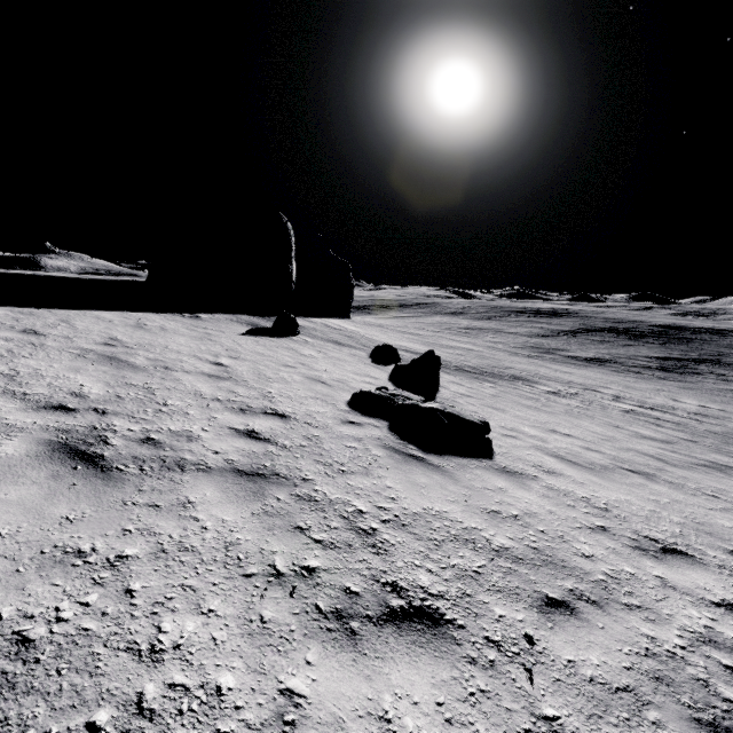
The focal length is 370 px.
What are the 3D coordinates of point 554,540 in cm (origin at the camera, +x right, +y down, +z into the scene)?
(219, 202, 426)

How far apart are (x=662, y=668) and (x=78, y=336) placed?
35.4 ft

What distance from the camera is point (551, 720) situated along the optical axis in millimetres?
2166

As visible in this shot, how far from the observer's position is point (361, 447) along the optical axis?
18.5ft

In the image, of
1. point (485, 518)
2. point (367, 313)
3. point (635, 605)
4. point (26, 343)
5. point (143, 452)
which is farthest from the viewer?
point (367, 313)

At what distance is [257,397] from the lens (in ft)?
22.5

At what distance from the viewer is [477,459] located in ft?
21.0

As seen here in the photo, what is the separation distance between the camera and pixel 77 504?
3023 millimetres

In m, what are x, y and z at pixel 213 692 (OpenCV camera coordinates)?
(-0.80, 1.70, 1.91)

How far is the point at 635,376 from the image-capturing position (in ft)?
87.8

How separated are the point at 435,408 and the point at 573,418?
8.49 metres

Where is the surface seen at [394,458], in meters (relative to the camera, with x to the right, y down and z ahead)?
(0.42, 1.38, 5.50)

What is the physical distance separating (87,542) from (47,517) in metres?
0.46

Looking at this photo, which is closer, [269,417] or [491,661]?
[491,661]

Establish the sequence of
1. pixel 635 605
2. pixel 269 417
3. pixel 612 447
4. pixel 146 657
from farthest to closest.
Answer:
pixel 612 447 > pixel 269 417 > pixel 635 605 > pixel 146 657

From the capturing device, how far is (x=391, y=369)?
14523mm

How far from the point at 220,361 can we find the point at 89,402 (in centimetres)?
402

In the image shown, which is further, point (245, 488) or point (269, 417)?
point (269, 417)

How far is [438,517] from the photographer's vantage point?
4137 millimetres

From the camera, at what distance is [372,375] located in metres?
12.2

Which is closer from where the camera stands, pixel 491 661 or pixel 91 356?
pixel 491 661

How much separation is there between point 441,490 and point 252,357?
276 inches

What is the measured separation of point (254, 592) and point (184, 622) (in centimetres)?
47
